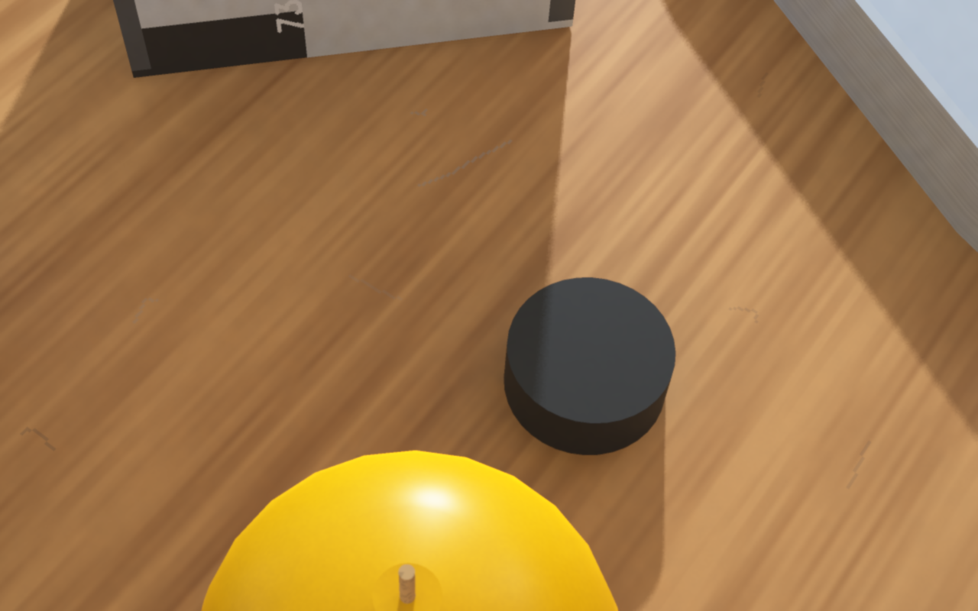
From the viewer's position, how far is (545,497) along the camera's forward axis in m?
0.311

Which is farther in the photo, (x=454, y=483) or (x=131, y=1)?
(x=131, y=1)

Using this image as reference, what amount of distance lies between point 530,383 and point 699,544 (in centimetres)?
5.1

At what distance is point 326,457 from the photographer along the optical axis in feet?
1.031

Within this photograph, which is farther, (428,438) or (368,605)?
(428,438)

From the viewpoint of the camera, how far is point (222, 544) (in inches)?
11.91

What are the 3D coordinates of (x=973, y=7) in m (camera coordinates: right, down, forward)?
(0.134, -0.083, 0.391)

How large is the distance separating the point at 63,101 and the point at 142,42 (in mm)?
27

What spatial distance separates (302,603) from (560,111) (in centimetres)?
18.2

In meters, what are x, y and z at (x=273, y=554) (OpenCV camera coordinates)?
(-0.035, 0.041, 0.233)

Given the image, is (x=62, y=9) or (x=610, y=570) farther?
(x=62, y=9)

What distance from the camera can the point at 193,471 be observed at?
12.26 inches

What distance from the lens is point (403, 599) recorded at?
0.222 metres

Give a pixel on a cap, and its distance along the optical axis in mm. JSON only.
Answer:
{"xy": [588, 365], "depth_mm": 311}

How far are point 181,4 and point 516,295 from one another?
111 millimetres

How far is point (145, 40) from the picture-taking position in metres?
0.359

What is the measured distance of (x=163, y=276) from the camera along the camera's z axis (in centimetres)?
33.8

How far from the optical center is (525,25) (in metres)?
0.381
